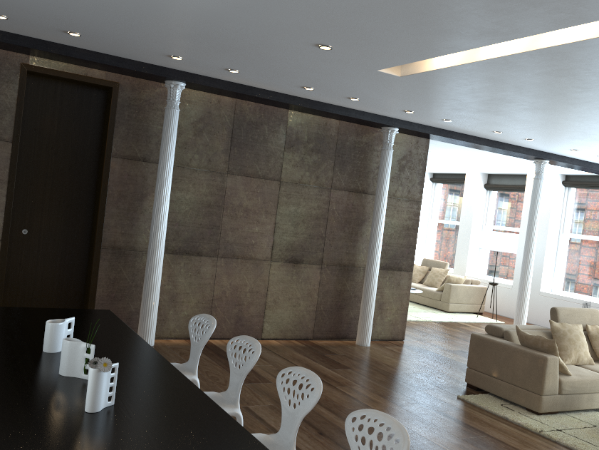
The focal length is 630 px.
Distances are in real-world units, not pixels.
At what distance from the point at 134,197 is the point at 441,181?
32.9 feet

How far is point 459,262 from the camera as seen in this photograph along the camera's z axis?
47.1 ft

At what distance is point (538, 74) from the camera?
5.12 metres

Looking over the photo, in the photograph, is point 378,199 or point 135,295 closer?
point 135,295

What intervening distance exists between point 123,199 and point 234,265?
156 cm

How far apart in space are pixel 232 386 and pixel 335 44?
2.71 m

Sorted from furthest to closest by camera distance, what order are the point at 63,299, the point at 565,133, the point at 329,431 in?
the point at 565,133, the point at 63,299, the point at 329,431

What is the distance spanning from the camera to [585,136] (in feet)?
25.5

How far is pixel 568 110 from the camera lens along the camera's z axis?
6.35 metres

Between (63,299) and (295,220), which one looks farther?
(295,220)

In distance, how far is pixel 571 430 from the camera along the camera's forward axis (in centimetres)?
566

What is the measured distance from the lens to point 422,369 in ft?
24.4

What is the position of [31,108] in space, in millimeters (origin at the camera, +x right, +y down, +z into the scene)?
(-2823, -1231, 6645)

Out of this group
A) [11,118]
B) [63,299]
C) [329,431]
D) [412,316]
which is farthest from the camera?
[412,316]

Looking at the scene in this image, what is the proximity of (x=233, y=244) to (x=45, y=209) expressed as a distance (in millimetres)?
2156

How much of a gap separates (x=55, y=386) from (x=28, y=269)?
4243 millimetres

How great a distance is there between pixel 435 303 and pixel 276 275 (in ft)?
19.0

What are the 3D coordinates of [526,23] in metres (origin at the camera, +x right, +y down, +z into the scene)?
(1.41, -1.25, 3.93)

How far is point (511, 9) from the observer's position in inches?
147

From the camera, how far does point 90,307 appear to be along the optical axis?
6871mm

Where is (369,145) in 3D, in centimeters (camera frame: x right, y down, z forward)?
(94, -106, 849)

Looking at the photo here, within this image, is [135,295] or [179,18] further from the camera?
[135,295]

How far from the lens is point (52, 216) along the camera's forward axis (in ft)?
22.4
